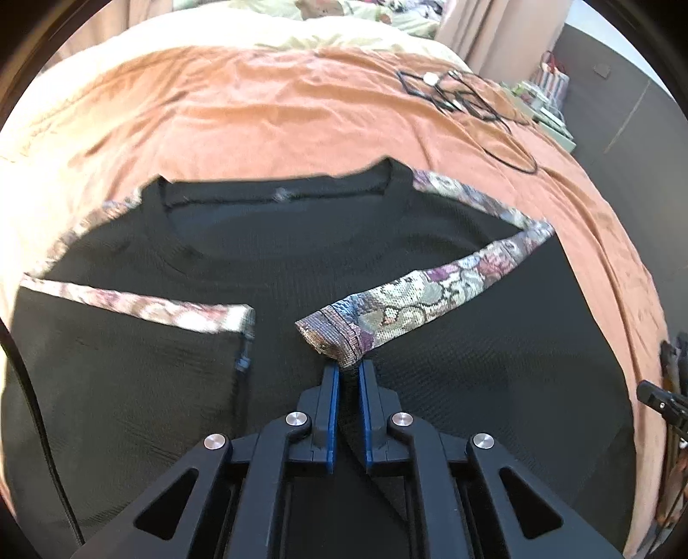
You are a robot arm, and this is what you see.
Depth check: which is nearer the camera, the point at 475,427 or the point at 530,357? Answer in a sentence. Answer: For the point at 475,427 versus the point at 530,357, closer to the camera is the point at 475,427.
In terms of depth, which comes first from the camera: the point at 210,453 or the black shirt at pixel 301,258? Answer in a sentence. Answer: Out of the point at 210,453 and the black shirt at pixel 301,258, closest to the camera is the point at 210,453.
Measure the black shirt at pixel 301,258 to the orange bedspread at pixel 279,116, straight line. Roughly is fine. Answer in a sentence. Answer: The Euclidean distance from the black shirt at pixel 301,258 to the orange bedspread at pixel 279,116 measures 19 cm.
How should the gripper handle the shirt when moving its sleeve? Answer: Pinch the fabric gently and move it slowly so the rest of the shirt doesn't bunch up.
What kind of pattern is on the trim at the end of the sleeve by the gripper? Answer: A multicoloured floral and paisley-like pattern
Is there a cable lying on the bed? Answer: Yes, a dark one.
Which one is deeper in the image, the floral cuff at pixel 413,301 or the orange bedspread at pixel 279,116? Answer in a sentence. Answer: In terms of distance to the camera, between the orange bedspread at pixel 279,116 and the floral cuff at pixel 413,301 the larger belongs to the orange bedspread.
